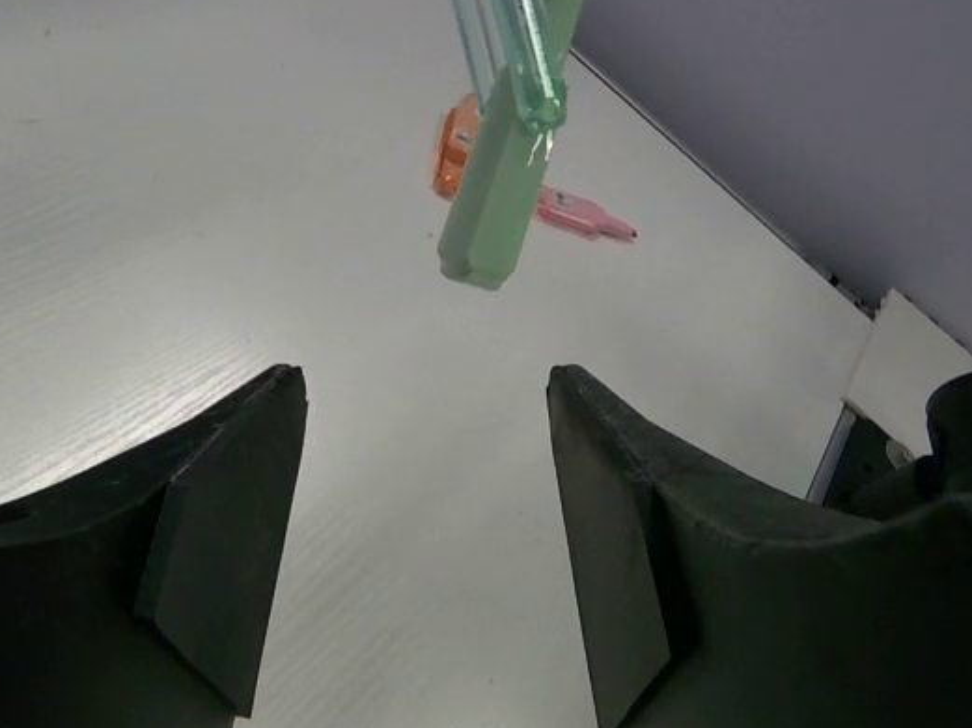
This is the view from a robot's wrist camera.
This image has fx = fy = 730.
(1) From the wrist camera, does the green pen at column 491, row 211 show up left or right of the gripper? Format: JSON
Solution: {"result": "right"}
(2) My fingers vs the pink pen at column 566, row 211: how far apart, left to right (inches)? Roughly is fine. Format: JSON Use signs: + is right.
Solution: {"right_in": 3}
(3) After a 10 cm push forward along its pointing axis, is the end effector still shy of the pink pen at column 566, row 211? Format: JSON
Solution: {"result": true}
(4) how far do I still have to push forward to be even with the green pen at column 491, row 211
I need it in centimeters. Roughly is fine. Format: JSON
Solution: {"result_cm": 3}
